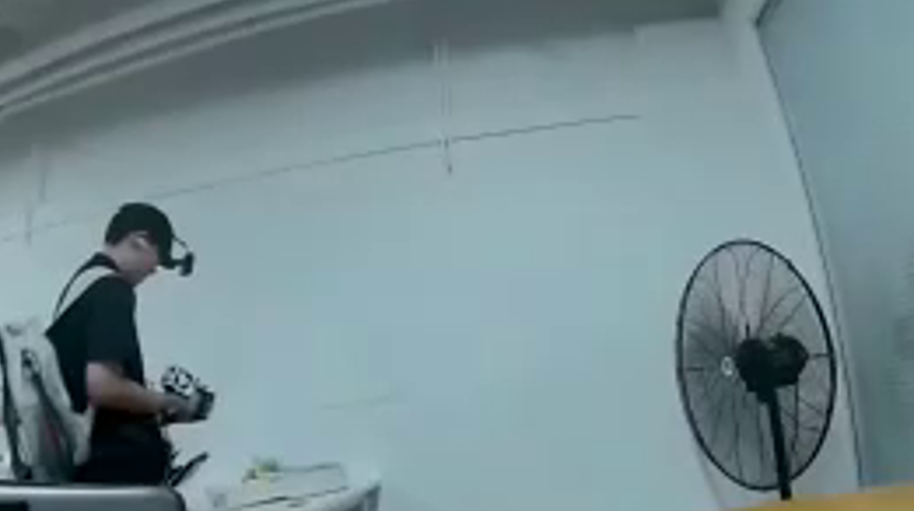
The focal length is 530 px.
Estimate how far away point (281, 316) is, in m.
2.06
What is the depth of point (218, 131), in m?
2.27
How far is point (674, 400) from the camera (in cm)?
189.2
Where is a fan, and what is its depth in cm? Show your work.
Location: (751, 323)
Endpoints: (677, 371), (831, 371)
Apparent span = 831 − 677 = 154 px
True span ≈ 50.0 cm
Depth = focal length × true span ÷ apparent span = 530 × 50.0 ÷ 154 = 172.1 cm
